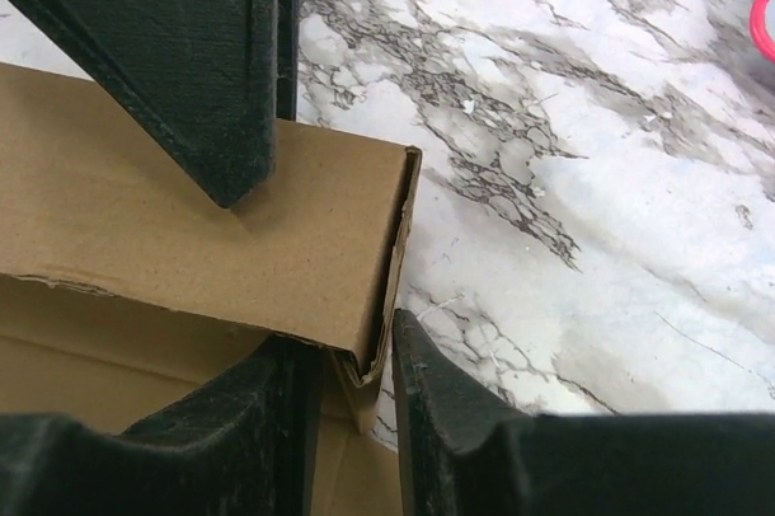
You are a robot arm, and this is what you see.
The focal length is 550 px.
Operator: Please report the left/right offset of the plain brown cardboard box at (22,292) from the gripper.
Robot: Left: 0.124 metres
